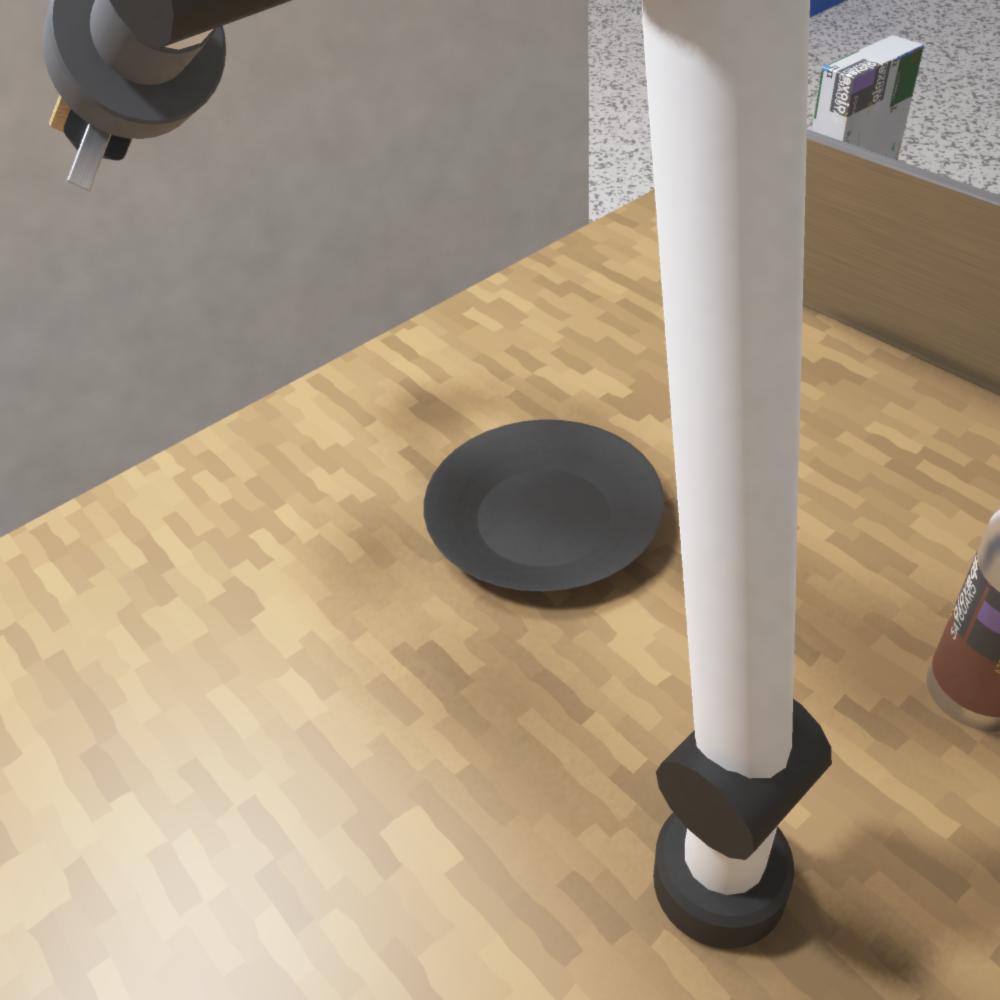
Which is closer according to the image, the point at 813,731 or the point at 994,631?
the point at 813,731

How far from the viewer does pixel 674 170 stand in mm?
261

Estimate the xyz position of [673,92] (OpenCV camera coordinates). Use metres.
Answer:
(0.043, -0.102, 0.248)

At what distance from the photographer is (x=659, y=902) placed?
0.52m

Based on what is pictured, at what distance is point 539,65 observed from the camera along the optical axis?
1.25 meters

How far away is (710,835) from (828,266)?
21.42 inches

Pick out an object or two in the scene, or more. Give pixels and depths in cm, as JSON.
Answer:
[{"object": "plate", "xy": [543, 505], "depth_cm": 73.4}]

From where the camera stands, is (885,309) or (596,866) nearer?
(596,866)

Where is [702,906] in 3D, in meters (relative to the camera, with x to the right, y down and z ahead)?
(0.100, 0.201, 0.489)

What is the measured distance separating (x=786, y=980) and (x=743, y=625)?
0.24 m

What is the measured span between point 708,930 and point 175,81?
479 millimetres

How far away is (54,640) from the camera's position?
2.228ft

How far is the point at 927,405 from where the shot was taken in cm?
79.0

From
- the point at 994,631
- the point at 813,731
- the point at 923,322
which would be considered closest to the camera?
the point at 813,731

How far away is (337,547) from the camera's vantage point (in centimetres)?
72.3

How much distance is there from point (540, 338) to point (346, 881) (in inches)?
19.95

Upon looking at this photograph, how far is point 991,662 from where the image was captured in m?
0.55

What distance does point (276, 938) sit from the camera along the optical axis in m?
0.53
